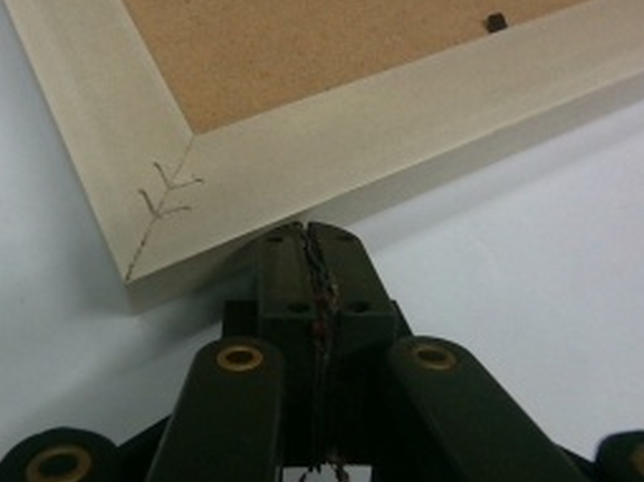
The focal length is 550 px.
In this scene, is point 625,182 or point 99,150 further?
point 625,182

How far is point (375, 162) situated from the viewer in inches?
5.27

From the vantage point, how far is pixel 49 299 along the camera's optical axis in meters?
0.13

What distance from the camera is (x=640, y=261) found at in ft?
0.56

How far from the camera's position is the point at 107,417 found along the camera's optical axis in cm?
12.3

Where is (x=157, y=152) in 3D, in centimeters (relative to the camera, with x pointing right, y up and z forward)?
(-4.0, 2.1, 12.9)

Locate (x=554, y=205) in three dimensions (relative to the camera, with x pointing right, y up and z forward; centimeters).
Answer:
(6.8, 1.0, 17.2)

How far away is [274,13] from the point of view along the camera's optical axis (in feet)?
0.56

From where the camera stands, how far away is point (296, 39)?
0.17 metres

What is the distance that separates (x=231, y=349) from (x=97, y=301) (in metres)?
0.07

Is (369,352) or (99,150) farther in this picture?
(99,150)

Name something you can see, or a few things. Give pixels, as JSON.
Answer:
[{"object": "small dark clip", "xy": [493, 23]}]

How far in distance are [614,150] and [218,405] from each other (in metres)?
0.17

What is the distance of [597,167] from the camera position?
0.595 feet

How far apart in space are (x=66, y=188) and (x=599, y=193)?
0.514 ft

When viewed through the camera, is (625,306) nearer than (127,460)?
No

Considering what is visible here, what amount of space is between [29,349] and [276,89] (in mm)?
97

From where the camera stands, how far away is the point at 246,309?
0.297 ft
